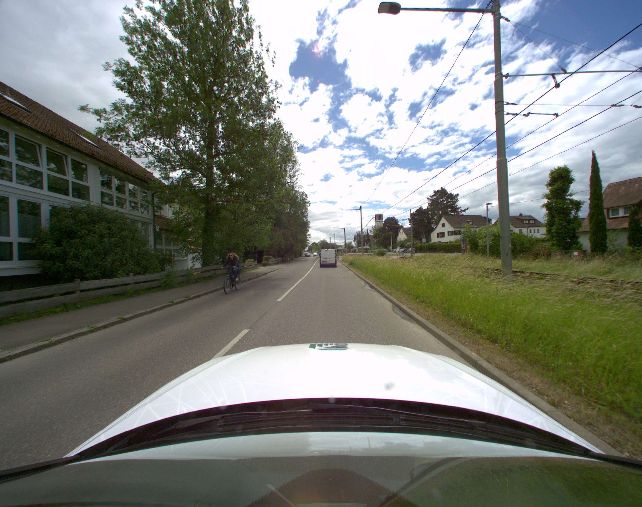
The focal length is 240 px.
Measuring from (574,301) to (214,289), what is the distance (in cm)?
1180

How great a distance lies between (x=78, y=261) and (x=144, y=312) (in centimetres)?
476

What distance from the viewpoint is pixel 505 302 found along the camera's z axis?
15.6ft

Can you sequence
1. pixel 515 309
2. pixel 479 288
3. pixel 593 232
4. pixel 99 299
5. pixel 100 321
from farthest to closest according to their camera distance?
pixel 593 232
pixel 99 299
pixel 100 321
pixel 479 288
pixel 515 309

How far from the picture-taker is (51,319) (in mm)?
6106

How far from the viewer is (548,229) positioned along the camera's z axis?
23666 millimetres

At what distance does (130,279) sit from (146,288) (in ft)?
4.12

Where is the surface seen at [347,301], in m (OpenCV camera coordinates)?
(0.69, 1.52, 7.45)

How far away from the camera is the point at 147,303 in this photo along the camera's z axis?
7.86 m

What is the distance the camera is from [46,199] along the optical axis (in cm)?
947

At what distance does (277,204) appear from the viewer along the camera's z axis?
56.1ft

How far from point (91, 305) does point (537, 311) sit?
38.5ft

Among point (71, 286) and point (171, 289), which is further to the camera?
point (171, 289)

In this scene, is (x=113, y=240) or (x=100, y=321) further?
(x=113, y=240)

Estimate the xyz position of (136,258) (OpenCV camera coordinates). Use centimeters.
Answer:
(-830, 28, 1056)

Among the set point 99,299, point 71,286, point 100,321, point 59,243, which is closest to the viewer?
point 100,321

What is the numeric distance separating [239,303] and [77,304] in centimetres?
500

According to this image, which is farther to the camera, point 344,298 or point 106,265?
point 106,265

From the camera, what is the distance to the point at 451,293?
5.79 m

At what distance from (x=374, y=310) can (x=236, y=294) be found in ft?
19.6

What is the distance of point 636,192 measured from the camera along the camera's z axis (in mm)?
25221

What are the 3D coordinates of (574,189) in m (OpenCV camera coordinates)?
(23.48, -5.84, 22.64)

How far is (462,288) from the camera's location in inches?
264
